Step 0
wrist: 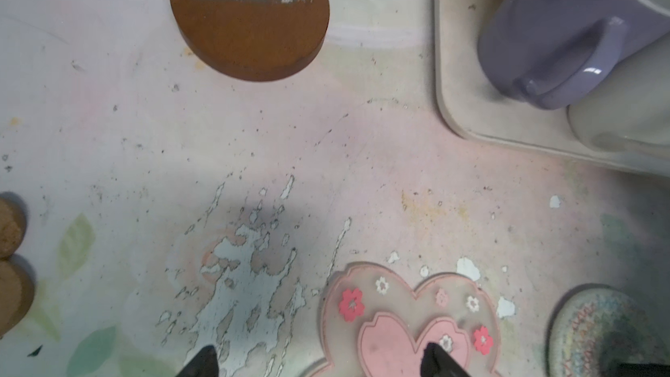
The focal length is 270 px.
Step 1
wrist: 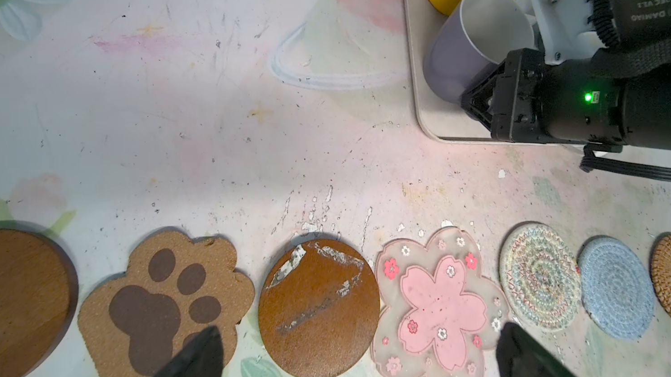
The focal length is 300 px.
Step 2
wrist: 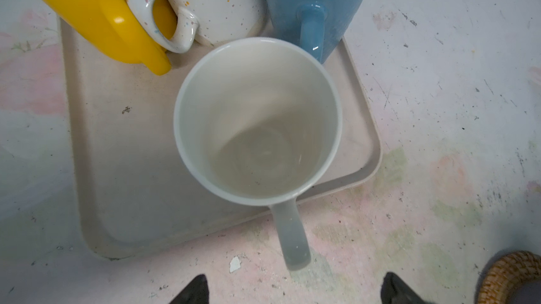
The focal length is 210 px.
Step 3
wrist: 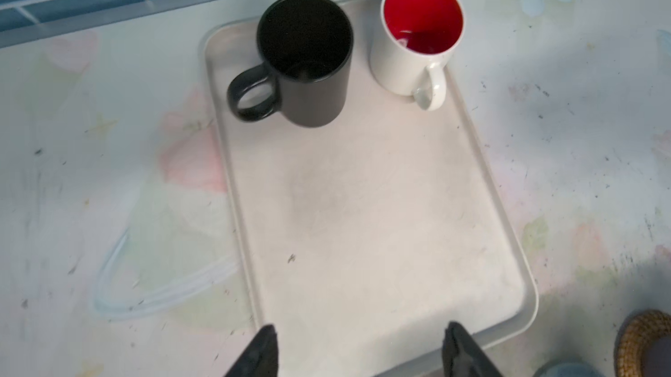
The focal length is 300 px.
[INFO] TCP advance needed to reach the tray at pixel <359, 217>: 20 cm
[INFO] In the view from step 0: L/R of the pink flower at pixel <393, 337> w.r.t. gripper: right
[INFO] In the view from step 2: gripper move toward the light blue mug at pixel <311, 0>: right 1 cm; up 11 cm; forward 10 cm
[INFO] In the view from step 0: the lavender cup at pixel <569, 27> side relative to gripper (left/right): right
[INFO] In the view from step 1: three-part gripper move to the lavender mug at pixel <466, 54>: right 11 cm; up 4 cm; forward 24 cm
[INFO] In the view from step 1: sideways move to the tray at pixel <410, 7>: right 7 cm
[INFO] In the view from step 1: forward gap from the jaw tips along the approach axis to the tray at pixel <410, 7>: 38 cm
